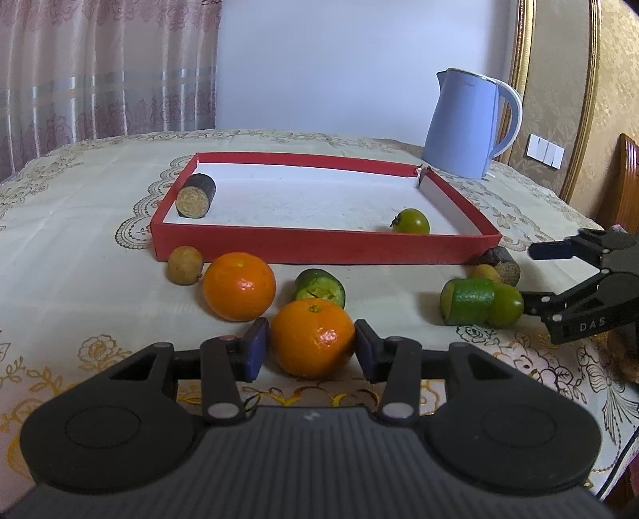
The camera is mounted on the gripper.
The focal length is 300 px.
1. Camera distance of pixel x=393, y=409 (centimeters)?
The camera is 6.1 cm from pixel x=393, y=409.
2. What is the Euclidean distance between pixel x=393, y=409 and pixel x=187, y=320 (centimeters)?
They're about 14.1 cm apart.
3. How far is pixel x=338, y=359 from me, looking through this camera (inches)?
Roughly 4.9 in from the viewpoint.
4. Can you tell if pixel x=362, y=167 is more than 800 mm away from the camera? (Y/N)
N
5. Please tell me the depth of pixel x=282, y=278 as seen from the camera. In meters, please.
Estimated at 0.213 m.
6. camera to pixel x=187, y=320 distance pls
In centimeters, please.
Estimated at 16.6 cm.
